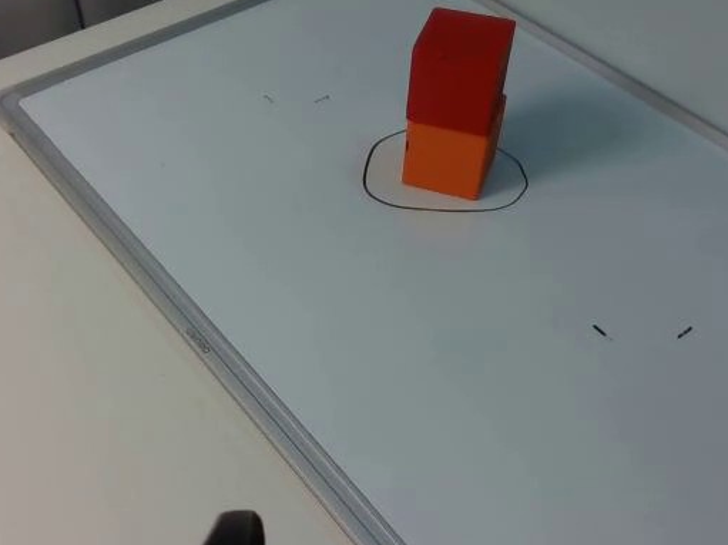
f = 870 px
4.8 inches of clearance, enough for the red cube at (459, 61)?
Yes.
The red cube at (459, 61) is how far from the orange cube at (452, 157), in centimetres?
6.5 centimetres.
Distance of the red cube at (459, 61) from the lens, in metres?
0.498 metres.
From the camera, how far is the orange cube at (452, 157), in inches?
21.4 inches.
